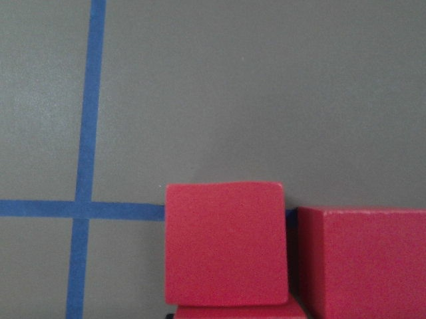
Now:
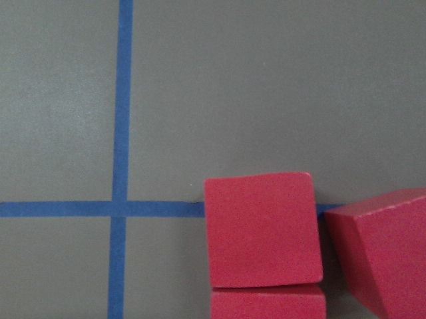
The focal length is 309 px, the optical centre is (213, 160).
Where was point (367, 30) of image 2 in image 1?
[356, 26]
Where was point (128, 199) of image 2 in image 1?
[92, 199]
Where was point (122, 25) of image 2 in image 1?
[94, 13]
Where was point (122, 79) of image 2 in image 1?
[92, 71]
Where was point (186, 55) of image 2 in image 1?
[161, 47]
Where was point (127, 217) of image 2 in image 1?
[90, 219]
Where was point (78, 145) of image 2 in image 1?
[41, 140]
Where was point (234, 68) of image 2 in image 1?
[212, 62]
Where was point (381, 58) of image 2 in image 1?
[369, 57]
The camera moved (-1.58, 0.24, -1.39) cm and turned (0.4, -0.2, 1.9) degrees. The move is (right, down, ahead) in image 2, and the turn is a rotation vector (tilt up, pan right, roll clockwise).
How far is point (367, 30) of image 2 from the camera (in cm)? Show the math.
In image 1: (356, 26)
Lens distortion: small
Without the rotation = (356, 26) rotated by (-0.4, 0.2, -1.9) degrees = (352, 24)
Disparity in x = 352 - 367 = -15 px
Pixels from centre = 352 - 213 = 139 px
Depth = (focal length × move right - pixels from centre × move ahead) / disparity = (309 × (-1.58) - 139 × (-1.39)) / (-15) = (-488.22 - (-193.21)) / (-15) = -295.01 / (-15) = 19.7 cm
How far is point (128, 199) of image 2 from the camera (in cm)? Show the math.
In image 1: (92, 199)
Lens distortion: small
Without the rotation = (92, 199) rotated by (-0.4, 0.2, -1.9) degrees = (95, 205)
Disparity in x = 95 - 128 = -33 px
Pixels from centre = 95 - 213 = -118 px
Depth = (focal length × move right - pixels from centre × move ahead) / disparity = (309 × (-1.58) - (-118) × (-1.39)) / (-33) = (-488.22 - 164.02) / (-33) = -652.24 / (-33) = 19.8 cm
